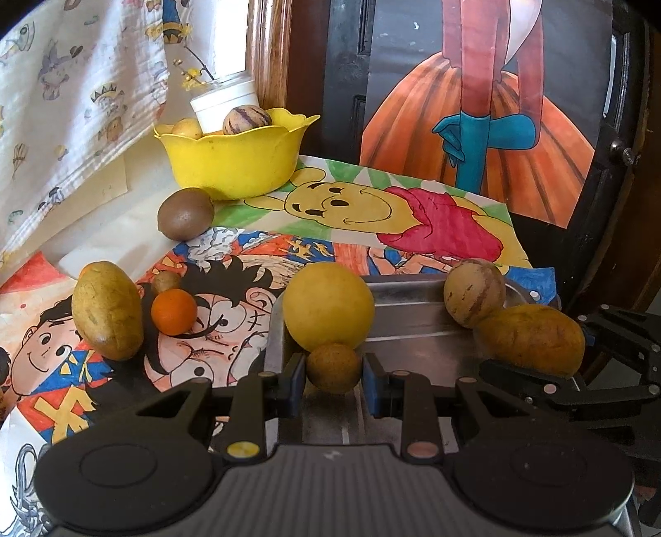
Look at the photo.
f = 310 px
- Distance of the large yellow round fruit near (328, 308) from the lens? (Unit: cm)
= 17
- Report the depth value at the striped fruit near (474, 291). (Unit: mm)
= 188
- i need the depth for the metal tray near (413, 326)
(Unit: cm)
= 21
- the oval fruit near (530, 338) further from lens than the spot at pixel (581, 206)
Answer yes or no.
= No.
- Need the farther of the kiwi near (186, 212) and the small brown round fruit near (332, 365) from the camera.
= kiwi
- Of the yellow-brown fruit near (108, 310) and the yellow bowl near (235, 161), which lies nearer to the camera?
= yellow-brown fruit
